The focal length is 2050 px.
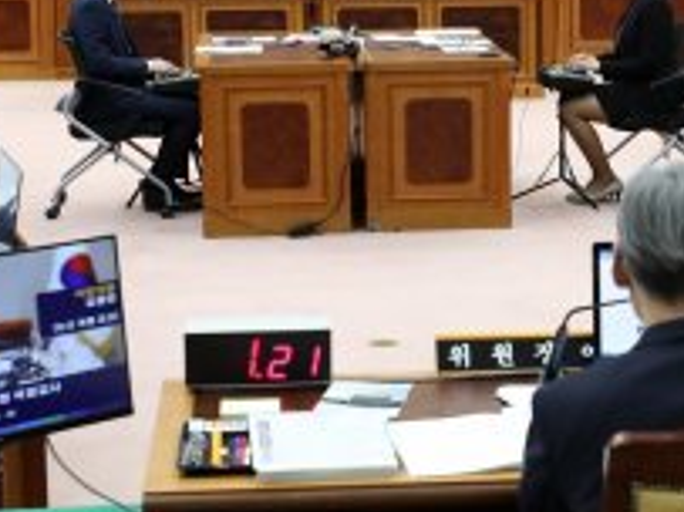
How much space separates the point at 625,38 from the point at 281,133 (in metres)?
1.49

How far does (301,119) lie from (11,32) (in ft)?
17.7

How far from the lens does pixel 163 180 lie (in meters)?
8.31

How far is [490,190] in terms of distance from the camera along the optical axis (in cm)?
783

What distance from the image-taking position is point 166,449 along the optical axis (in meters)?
2.87

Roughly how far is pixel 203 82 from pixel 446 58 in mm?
909

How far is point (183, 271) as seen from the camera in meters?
7.24

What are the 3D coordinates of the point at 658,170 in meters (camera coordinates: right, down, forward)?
(0.38, -0.10, 2.43)

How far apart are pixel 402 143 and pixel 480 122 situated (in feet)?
1.02

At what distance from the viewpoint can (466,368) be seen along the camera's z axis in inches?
127

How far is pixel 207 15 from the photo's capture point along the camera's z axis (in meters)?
11.3

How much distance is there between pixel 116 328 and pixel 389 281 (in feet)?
13.3

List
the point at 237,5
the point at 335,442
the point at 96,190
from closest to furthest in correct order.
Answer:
the point at 335,442 < the point at 96,190 < the point at 237,5

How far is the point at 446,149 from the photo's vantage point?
25.5 ft

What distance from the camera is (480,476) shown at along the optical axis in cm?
276

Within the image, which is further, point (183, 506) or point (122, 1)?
point (122, 1)

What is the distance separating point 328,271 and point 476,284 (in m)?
0.56

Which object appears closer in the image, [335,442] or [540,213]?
[335,442]

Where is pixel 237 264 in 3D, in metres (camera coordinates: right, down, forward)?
(-0.37, 0.03, 7.33)

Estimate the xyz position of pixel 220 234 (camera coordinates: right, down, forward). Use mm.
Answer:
(-453, -83, 7771)

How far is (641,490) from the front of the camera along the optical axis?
2195 millimetres

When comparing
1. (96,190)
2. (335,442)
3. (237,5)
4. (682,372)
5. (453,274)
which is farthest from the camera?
(237,5)

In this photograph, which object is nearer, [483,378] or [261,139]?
[483,378]
